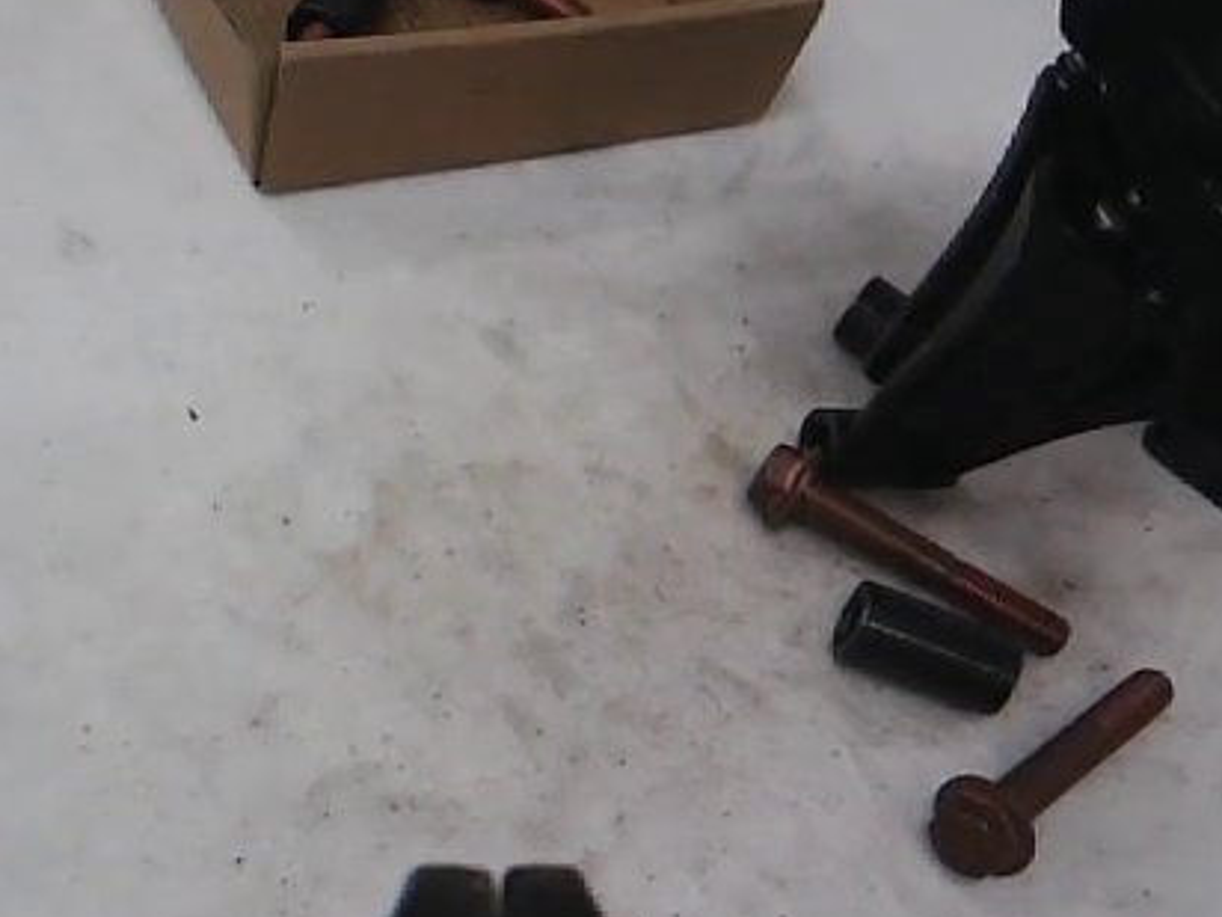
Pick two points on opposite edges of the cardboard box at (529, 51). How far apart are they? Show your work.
Real span ≈ 15.9 cm
Endpoints: (188, 51), (799, 51)
Span in pixels = 799 - 188 = 611 px
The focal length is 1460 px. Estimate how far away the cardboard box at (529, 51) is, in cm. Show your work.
Depth = focal length · real span / span in pixels = 1460 · 15.9 / 611 = 38.0 cm
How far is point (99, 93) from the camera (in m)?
0.359
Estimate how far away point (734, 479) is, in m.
0.331
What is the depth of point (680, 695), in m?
0.294
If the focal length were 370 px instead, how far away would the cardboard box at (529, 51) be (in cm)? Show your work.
Depth = focal length · real span / span in pixels = 370 · 15.9 / 611 = 9.6 cm
